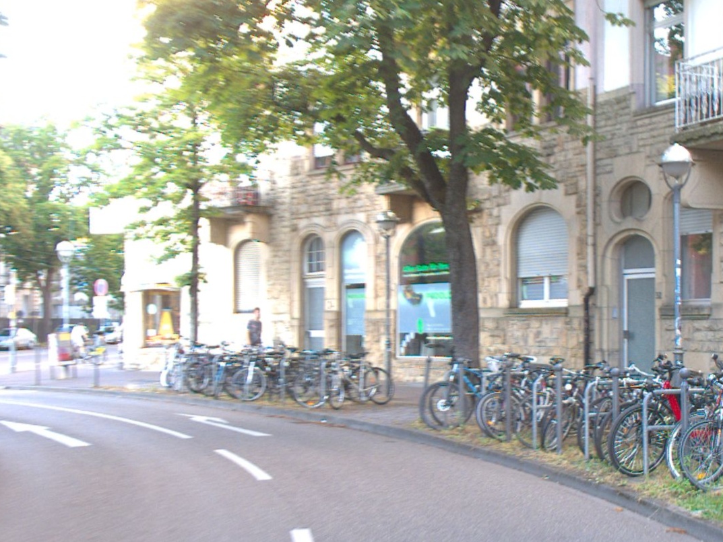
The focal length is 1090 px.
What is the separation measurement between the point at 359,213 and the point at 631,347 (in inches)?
380

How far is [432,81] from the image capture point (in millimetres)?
19441

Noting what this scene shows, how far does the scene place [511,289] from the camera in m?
23.4

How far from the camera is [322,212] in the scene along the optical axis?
29.0 meters

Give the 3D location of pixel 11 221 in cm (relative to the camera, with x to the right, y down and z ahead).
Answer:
(-2221, -297, 7123)

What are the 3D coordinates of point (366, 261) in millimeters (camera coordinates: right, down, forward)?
(145, -228, 27853)

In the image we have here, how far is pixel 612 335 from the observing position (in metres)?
20.5

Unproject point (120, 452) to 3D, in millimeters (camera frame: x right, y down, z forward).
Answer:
(-3129, 2258, 14332)

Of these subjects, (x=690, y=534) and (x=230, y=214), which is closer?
(x=690, y=534)

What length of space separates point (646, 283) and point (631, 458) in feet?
31.9

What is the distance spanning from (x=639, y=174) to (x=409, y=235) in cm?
780

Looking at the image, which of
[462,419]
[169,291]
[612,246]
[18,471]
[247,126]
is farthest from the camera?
[169,291]

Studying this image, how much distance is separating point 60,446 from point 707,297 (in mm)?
11410

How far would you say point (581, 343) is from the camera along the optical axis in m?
21.0

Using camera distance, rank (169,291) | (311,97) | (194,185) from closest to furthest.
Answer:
(311,97), (194,185), (169,291)

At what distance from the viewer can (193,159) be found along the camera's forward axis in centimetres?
2780

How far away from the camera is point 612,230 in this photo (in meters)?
20.4

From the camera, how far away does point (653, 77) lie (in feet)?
66.2

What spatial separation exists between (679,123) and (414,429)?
725 centimetres

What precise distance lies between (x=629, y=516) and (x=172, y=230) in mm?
21903

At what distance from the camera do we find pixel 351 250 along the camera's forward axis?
1121 inches

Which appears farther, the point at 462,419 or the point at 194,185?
the point at 194,185

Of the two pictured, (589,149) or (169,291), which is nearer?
(589,149)
